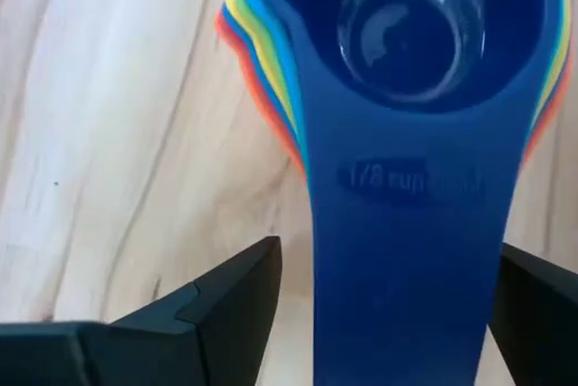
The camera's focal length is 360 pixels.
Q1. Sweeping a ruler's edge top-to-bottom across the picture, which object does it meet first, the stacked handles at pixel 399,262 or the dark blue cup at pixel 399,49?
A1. the dark blue cup

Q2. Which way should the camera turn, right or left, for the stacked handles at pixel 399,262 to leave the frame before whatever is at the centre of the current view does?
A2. left

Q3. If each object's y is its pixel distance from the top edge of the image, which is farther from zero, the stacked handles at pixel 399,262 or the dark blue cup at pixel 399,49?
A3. the stacked handles

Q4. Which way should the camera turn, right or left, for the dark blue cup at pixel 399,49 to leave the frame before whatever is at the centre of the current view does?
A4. left

